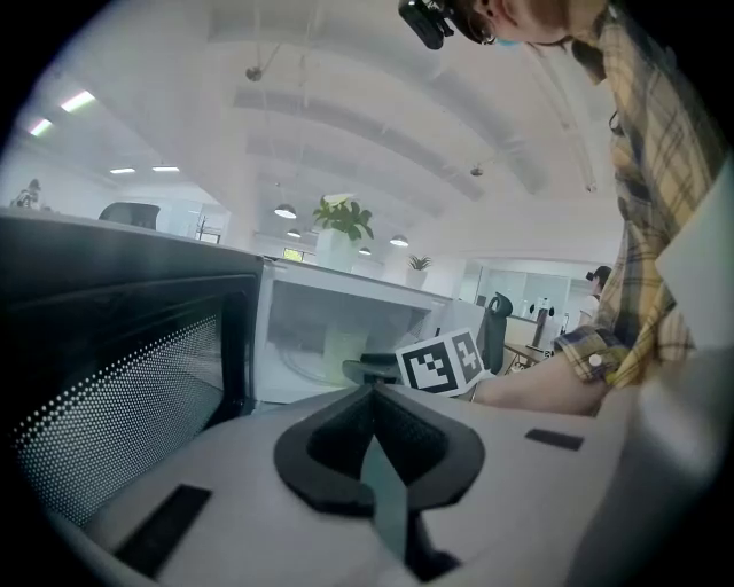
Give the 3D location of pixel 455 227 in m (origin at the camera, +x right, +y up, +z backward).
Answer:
(2.104, 1.637, -3.791)

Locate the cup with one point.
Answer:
(342, 354)

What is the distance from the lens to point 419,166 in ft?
9.47

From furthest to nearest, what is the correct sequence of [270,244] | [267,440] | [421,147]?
[270,244] > [421,147] > [267,440]

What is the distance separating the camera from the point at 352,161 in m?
3.07

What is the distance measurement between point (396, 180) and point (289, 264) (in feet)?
13.40

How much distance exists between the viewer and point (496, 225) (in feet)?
9.83

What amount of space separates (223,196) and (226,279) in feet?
15.09

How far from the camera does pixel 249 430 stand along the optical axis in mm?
48

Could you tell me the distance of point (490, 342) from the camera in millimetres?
1104

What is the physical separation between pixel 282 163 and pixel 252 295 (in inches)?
180.54

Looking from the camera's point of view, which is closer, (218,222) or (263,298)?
(263,298)

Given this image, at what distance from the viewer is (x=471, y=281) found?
3965 mm

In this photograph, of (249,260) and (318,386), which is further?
(318,386)

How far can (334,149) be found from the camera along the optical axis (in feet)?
9.27

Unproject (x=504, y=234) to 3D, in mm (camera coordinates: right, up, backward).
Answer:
(2724, 1224, -2877)

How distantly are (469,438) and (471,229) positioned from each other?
4391mm

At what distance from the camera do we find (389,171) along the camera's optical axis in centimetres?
317.5
